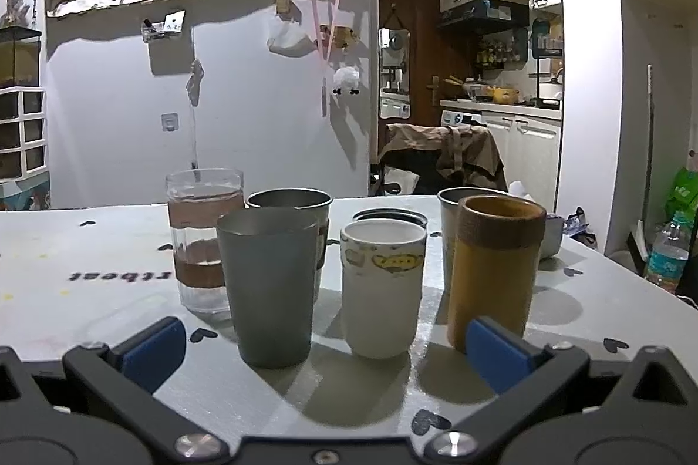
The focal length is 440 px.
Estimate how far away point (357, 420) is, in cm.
26.5
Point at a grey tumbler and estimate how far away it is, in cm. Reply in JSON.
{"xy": [266, 245], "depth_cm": 29.3}
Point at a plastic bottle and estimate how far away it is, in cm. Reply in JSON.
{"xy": [671, 248], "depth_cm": 127.6}
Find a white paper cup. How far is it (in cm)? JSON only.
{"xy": [380, 250], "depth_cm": 29.7}
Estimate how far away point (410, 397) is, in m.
0.29
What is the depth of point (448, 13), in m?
3.10
